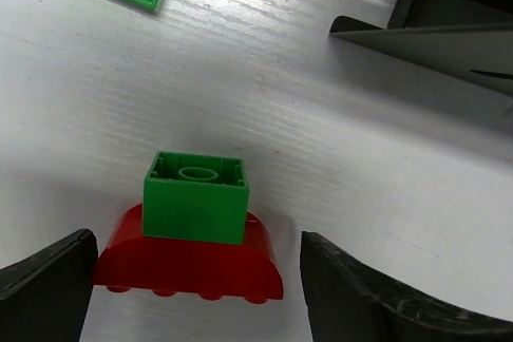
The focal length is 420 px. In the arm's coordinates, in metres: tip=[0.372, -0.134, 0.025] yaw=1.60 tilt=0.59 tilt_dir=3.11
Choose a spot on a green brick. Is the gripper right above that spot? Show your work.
Green brick: pixel (196, 194)
Going straight down, the gripper lands at: (196, 240)
Offset right in the picture ≈ 0.001 m
Offset up in the picture ≈ 0.024 m
Picture right, in the arm's axes = (cos(yaw), sin(yaw)) = (cos(1.60), sin(1.60)) = (-0.029, 1.000)
Picture up, in the arm's axes = (-sin(yaw), cos(yaw)) = (-1.000, -0.029)
Move = offset right · picture right + offset up · picture up = 0.001 · (-0.029, 1.000) + 0.024 · (-1.000, -0.029) = (-0.024, 0.000) m
New position = tip + move = (0.372, -0.134) + (-0.024, 0.000) = (0.348, -0.134) m
Distance to move = √((-0.024)² + 0.000²) = 0.024 m
Lined up (within 0.02 m)? 0.024 ≥ 0.02, so no
